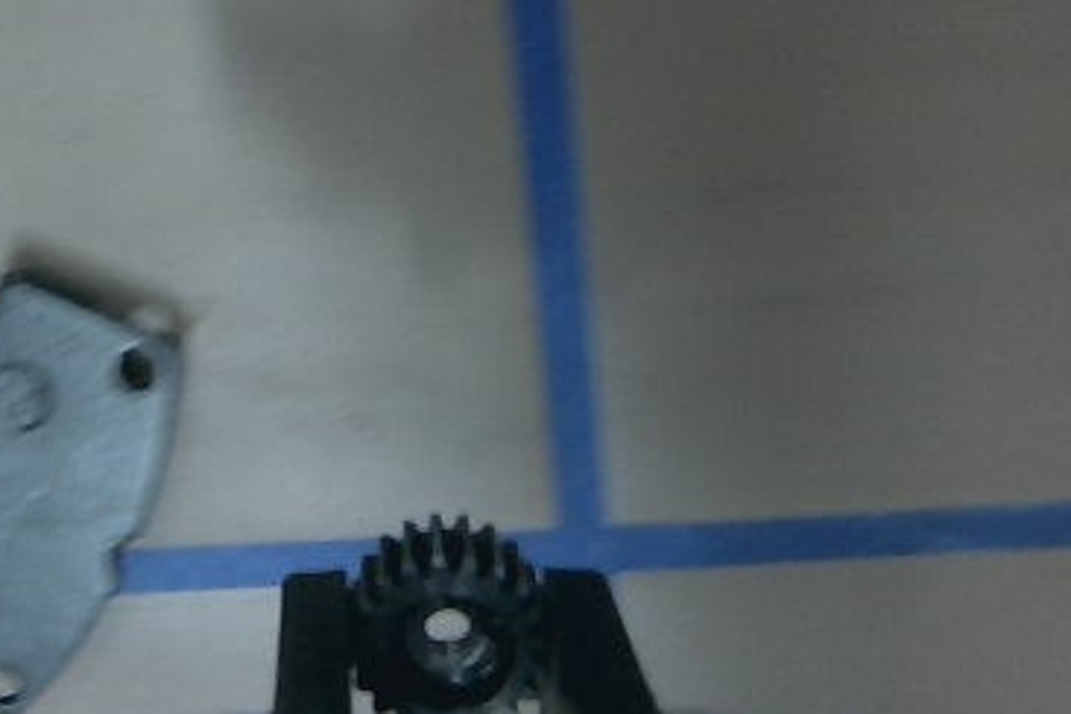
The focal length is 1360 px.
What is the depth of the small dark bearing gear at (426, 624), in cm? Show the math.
Physical span ≈ 2.0 cm
Endpoints: (355, 624), (539, 624)
Span in pixels = 539 - 355 = 184 px
Depth = focal length * physical span / span in pixels = 1360 * 2.0 / 184 = 14.8 cm
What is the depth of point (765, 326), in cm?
24.8
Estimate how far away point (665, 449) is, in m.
0.256
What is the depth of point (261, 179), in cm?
24.6
